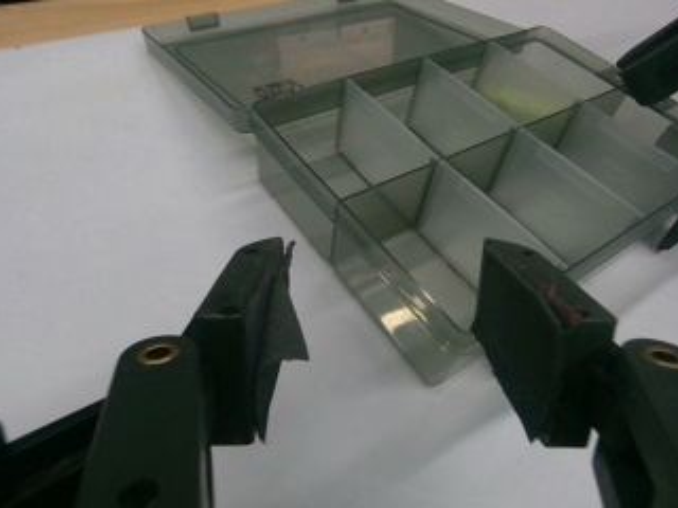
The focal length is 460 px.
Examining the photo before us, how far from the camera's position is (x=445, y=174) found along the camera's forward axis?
18.1 cm

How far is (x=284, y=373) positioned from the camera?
0.164 meters

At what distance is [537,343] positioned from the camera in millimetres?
77

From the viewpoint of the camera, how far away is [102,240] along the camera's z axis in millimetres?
191

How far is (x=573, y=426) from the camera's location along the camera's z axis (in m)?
0.074

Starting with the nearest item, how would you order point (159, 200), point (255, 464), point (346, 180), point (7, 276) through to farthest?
point (255, 464) < point (7, 276) < point (159, 200) < point (346, 180)

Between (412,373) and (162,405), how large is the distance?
12.3 centimetres

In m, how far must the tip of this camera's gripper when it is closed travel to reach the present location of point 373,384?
0.069

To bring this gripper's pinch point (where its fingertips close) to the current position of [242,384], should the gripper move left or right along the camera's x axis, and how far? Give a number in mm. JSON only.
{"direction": "left", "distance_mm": 25}

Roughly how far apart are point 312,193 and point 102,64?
0.187 meters

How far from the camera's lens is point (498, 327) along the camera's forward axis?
9.0cm

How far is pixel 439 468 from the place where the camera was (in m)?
0.150

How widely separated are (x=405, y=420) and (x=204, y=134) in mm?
173

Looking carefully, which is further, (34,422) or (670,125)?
(670,125)

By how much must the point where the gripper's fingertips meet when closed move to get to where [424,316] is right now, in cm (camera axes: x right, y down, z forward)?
(1.6, 1.7, 2.8)

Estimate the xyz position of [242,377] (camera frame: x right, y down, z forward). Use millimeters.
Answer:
(-15, 20, 74)

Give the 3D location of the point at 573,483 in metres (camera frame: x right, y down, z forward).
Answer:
(0.078, 0.076, 0.151)

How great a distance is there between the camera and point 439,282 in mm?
194

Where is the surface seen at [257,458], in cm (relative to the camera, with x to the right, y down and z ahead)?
(-2.6, 6.5, 14.6)

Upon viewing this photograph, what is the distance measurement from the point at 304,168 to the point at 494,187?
104 millimetres

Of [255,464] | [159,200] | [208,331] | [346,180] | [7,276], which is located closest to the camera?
[208,331]

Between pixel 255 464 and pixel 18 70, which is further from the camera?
pixel 18 70

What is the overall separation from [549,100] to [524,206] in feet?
0.211

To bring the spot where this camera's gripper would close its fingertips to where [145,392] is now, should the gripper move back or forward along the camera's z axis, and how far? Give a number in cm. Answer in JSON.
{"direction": "back", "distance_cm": 5.1}

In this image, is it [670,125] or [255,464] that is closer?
[255,464]

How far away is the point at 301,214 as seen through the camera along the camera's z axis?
0.639 ft

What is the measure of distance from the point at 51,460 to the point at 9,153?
0.686ft
